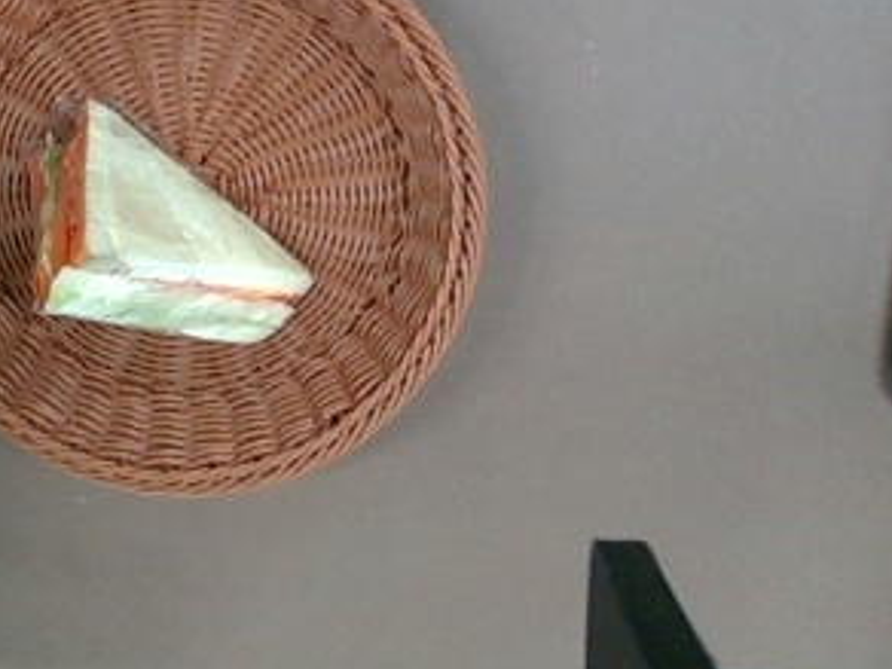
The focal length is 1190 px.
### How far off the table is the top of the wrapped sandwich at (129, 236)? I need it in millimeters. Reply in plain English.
It reaches 135 mm.

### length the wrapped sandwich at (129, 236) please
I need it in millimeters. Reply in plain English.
Around 129 mm, longest side.

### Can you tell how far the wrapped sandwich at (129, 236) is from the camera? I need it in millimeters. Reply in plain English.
Its depth is about 507 mm.

